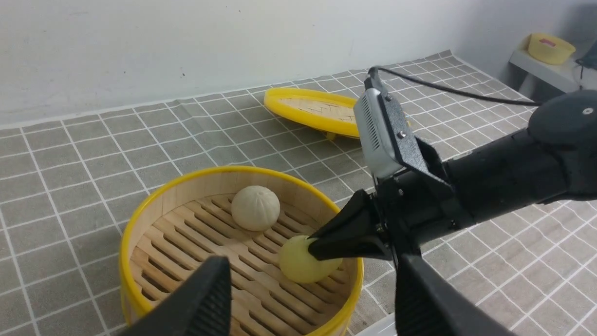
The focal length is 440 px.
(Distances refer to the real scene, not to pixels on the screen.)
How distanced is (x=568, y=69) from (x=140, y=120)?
0.939 metres

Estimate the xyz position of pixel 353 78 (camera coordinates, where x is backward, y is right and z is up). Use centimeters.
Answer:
(-80.4, 10.1, 16.3)

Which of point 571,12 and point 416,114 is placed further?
point 571,12

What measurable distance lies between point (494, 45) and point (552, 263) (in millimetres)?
665

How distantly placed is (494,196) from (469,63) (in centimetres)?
78.2

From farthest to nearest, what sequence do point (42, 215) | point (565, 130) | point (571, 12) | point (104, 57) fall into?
1. point (571, 12)
2. point (104, 57)
3. point (42, 215)
4. point (565, 130)

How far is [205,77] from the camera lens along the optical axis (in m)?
0.679

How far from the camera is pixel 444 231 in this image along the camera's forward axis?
0.353 metres

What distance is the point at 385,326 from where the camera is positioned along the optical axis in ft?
1.369

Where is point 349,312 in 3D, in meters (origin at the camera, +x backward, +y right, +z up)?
(-0.358, 0.041, -0.117)

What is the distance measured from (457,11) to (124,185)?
2.432ft

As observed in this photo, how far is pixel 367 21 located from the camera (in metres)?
0.785

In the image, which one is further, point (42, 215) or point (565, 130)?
point (42, 215)

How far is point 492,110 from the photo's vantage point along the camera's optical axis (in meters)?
0.819

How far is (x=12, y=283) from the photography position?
0.377m

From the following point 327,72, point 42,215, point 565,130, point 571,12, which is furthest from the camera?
point 571,12

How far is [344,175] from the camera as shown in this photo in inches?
23.01

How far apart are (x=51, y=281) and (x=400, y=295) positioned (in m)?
0.373

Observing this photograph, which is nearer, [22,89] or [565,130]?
[565,130]

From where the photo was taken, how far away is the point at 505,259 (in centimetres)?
52.8

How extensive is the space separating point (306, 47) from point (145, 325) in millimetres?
707

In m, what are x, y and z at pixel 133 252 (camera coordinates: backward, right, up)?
(-0.394, -0.147, -0.075)

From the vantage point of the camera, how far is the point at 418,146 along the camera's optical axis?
1.203ft
